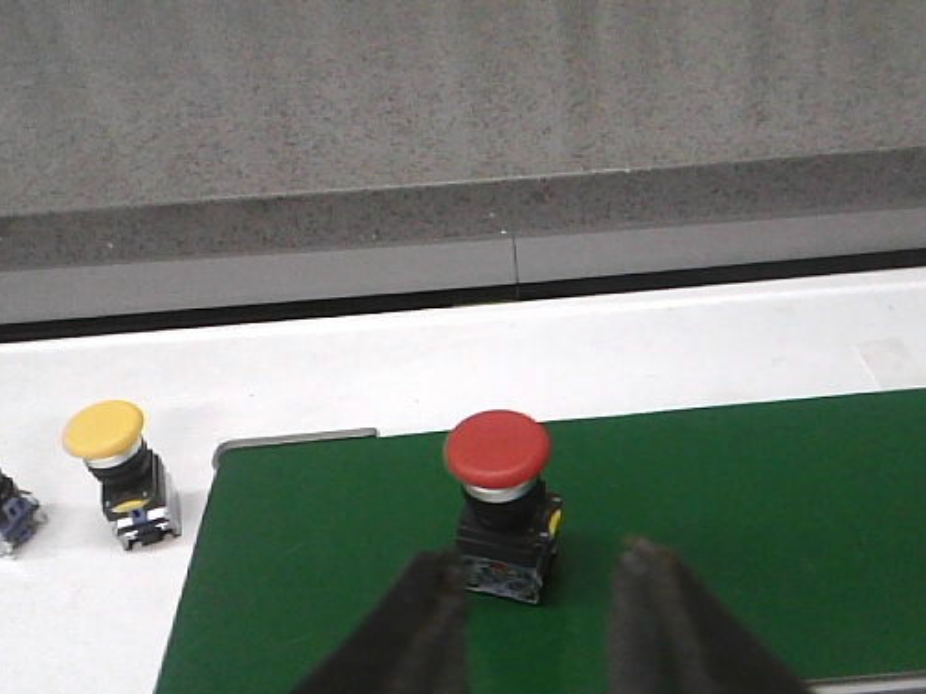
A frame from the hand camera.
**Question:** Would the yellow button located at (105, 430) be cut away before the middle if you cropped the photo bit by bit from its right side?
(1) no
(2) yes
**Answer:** 1

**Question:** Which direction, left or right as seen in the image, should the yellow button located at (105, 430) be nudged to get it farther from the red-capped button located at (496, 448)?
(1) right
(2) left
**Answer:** 2

